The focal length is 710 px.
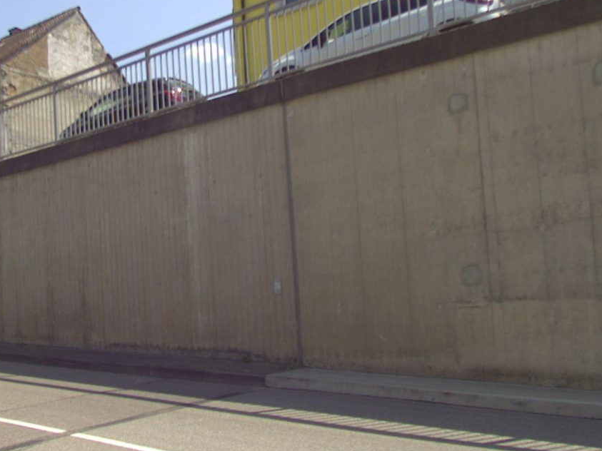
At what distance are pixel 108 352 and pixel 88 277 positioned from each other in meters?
1.48

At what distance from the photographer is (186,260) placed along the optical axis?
38.4 feet

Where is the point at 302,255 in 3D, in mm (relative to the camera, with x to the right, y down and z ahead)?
(-4, 434, 10674)

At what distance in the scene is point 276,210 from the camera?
430 inches

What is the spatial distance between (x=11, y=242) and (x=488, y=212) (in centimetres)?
923

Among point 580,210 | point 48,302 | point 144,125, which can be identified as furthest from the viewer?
point 48,302

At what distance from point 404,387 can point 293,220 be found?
3076 mm

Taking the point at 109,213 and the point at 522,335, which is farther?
the point at 109,213

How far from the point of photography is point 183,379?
399 inches

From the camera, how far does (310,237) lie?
418 inches

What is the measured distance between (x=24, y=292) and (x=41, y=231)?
130cm

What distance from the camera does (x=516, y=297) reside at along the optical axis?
30.6 ft

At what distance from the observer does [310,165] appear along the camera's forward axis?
35.1 feet

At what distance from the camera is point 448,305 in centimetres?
971

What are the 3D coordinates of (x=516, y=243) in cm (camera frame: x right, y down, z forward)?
(252, 24, 942)

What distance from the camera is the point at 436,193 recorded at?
9.89 metres

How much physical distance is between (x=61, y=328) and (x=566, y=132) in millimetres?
8921

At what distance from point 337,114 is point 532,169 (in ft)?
8.71

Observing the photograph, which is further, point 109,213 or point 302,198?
point 109,213

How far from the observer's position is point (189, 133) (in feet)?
38.7

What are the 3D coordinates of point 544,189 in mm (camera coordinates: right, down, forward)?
(2780, -396, 9337)

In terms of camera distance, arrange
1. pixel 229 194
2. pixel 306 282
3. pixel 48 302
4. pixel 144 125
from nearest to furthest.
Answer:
1. pixel 306 282
2. pixel 229 194
3. pixel 144 125
4. pixel 48 302
